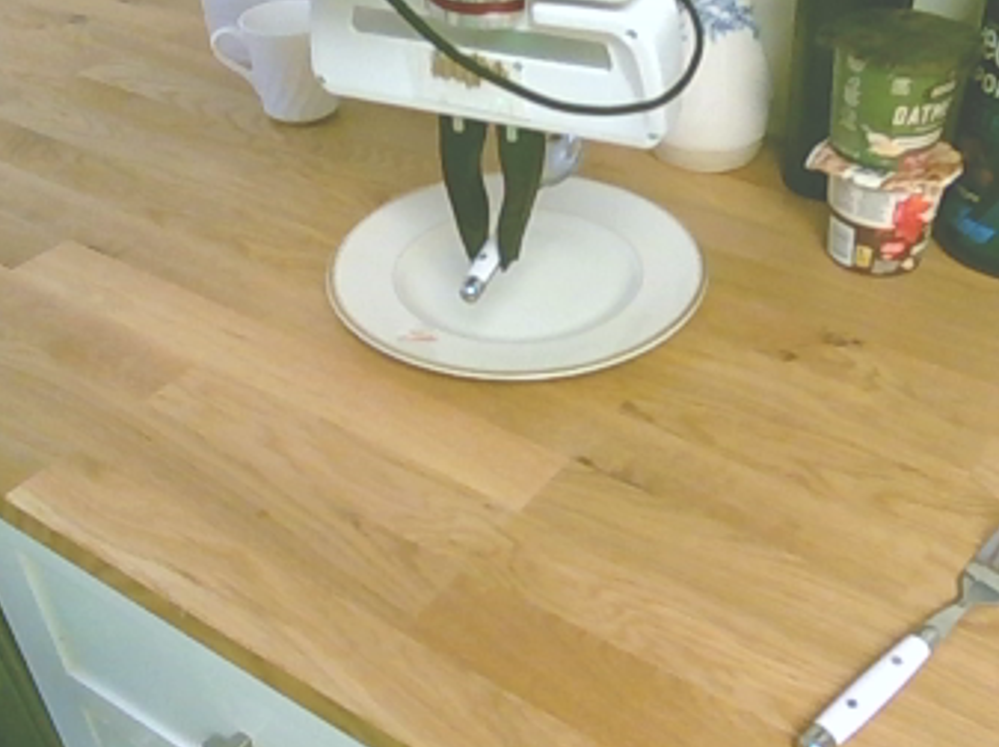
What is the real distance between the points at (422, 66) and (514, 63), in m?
0.053
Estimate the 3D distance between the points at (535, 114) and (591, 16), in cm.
6.8
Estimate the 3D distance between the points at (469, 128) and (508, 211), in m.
0.051
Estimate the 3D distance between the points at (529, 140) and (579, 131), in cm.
3.5
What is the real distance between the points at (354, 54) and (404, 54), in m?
0.030
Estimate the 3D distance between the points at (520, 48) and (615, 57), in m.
0.051
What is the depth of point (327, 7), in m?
0.599
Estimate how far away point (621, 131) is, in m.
0.578
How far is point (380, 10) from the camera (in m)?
0.592
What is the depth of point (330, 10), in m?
0.600
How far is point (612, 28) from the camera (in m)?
0.538
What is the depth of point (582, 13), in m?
0.538
